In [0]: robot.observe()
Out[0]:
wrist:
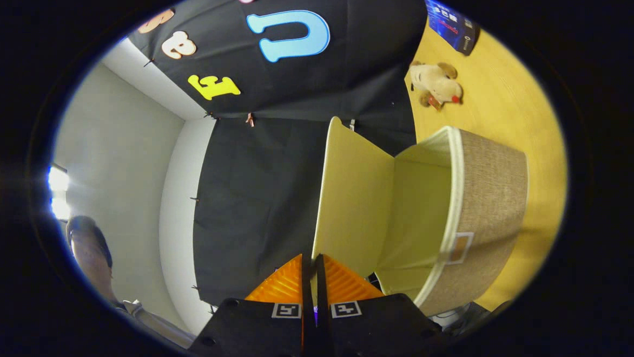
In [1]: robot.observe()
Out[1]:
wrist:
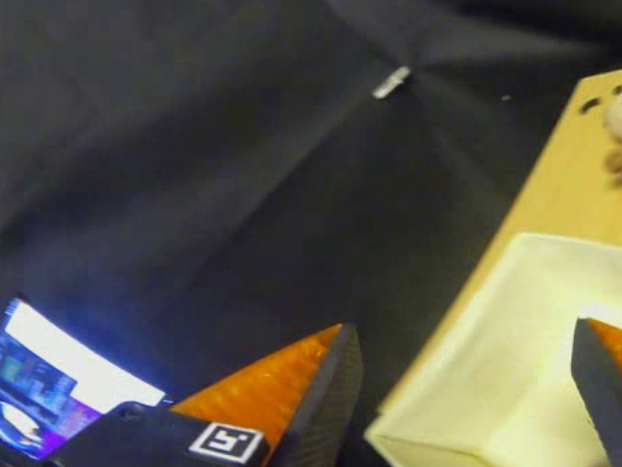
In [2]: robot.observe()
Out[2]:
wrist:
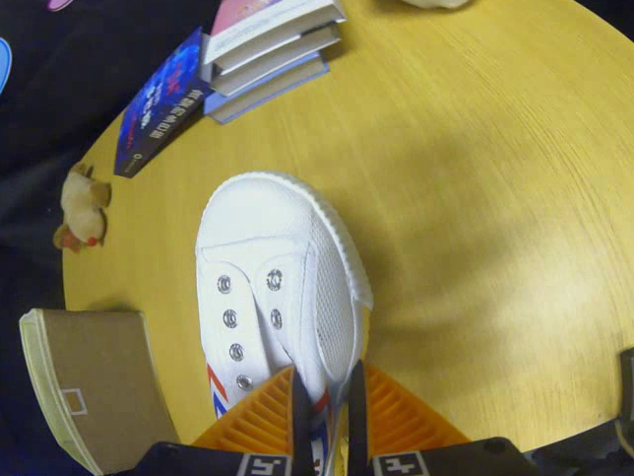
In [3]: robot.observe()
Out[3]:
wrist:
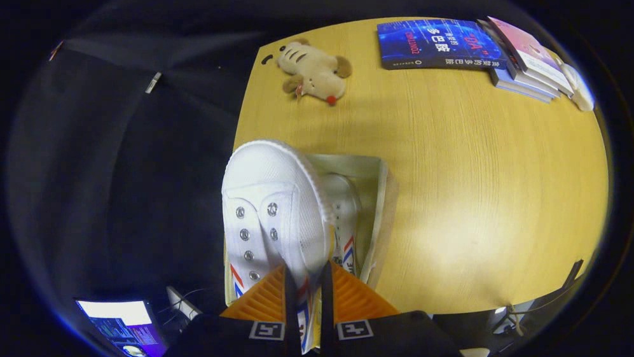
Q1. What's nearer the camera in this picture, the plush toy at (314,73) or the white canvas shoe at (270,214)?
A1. white canvas shoe

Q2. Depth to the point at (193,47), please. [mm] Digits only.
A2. 546

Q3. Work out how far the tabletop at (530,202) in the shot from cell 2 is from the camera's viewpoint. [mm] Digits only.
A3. 198

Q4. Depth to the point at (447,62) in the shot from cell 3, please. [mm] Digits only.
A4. 287

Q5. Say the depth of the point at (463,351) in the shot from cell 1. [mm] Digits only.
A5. 363

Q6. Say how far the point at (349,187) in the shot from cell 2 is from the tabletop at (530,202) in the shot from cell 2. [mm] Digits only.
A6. 151

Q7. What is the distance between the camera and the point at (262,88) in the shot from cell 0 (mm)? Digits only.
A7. 956

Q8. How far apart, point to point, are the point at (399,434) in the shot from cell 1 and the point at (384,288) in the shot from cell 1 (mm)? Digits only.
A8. 610

